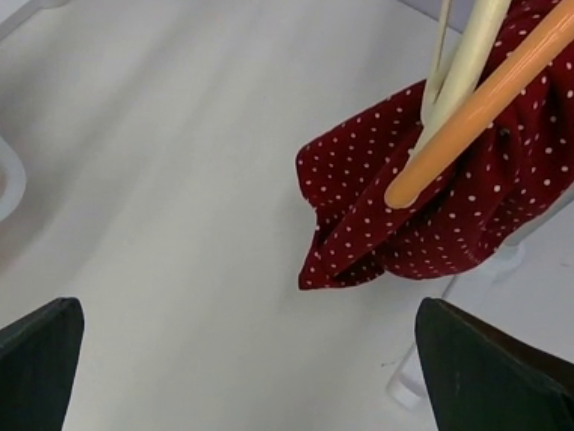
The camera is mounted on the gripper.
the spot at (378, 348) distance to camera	53.9 cm
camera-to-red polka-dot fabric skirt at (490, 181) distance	28.1 cm
